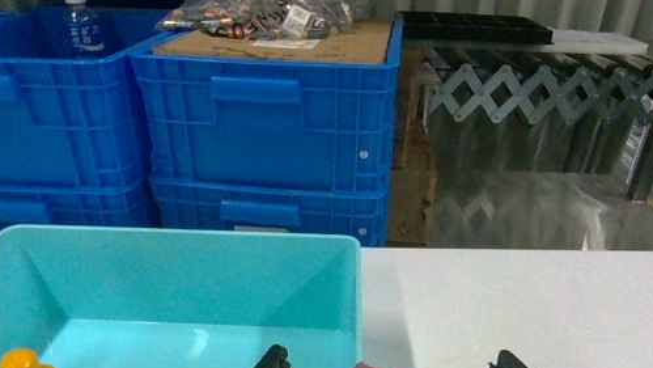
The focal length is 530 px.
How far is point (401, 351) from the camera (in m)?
0.486
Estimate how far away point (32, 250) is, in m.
0.473
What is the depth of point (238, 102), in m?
0.625
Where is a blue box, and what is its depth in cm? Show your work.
Position in the image: (300, 126)
Edge pixels: (151, 126), (392, 106)
Apparent size = sqrt((392 - 151)^2 + (126 - 106)^2) = 242 px
Actual size ≈ 30.0 cm
Distance = focal length * actual size / apparent size = 530 * 30.0 / 242 = 65.7 cm
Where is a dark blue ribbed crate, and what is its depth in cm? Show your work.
Position in the image: (189, 204)
Edge pixels: (158, 205), (386, 219)
Apparent size = sqrt((386 - 158)^2 + (219 - 205)^2) = 228 px
Actual size ≈ 30.7 cm
Distance = focal length * actual size / apparent size = 530 * 30.7 / 228 = 71.4 cm
